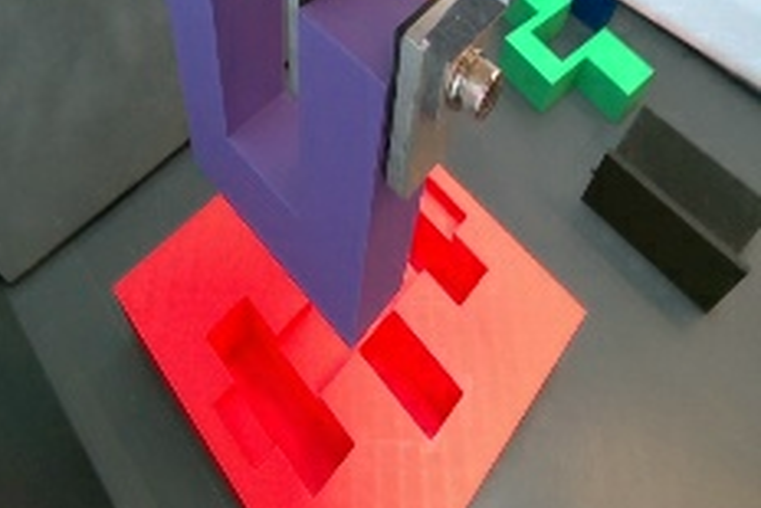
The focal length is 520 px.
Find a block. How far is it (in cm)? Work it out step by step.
Location: (719, 214)
Endpoints: (642, 250), (719, 164)
Apparent size = √((719 - 642)² + (250 - 164)²) = 115 px
Actual size ≈ 9.2 cm
Depth = focal length · actual size / apparent size = 520 · 9.2 / 115 = 41.6 cm
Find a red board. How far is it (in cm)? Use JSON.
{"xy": [355, 467], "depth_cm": 30.0}
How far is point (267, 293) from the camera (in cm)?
34.7
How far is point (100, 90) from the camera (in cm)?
42.1
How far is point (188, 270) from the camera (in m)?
0.35
